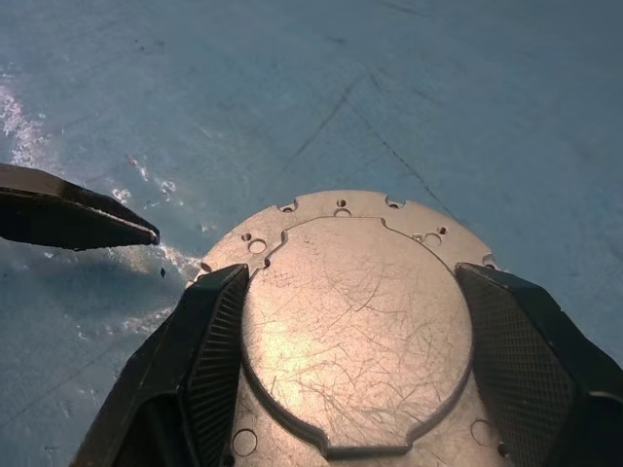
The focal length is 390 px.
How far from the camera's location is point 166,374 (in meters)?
0.062

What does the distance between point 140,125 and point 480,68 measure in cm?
19.5

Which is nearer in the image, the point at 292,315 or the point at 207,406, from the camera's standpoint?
the point at 207,406

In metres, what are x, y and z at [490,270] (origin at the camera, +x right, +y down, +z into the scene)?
(0.045, 0.009, 0.094)

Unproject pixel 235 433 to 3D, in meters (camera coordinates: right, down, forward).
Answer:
(-0.015, 0.042, 0.081)

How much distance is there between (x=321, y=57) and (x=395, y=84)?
1.79 inches

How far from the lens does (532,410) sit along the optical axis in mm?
69

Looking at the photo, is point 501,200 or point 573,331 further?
point 501,200

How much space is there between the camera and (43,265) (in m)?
0.148

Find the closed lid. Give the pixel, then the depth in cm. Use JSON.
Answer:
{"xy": [355, 330], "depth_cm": 8.9}

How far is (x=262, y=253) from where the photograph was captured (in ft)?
0.352

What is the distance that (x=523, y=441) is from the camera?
0.071 meters

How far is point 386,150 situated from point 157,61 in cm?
13.6

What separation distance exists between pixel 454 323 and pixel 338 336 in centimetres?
2.8

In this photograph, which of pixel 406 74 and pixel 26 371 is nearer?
pixel 26 371

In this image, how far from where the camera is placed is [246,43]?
0.225m

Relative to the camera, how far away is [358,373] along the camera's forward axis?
8.4 centimetres

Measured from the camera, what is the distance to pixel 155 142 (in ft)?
0.600
